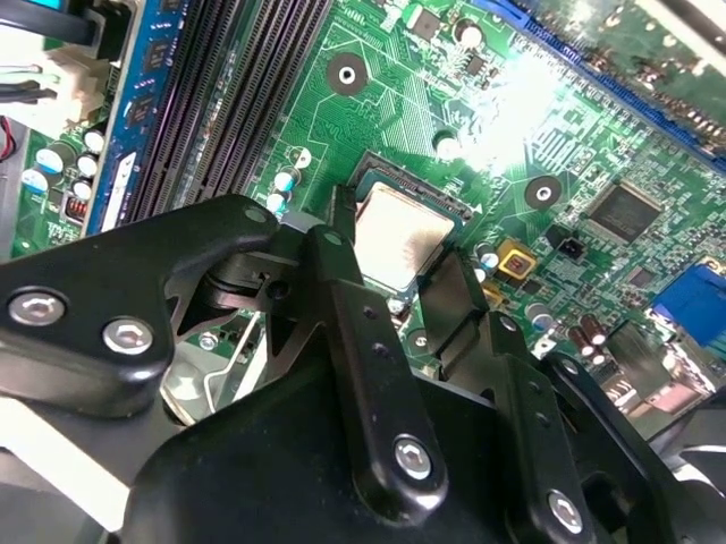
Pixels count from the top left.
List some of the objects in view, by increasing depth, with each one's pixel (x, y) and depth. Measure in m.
1. blue RAM module: [153, 41], 0.106 m
2. blue RAM module: [520, 19], 0.111 m
3. green motherboard: [462, 117], 0.139 m
4. green motherboard: [41, 223], 0.160 m

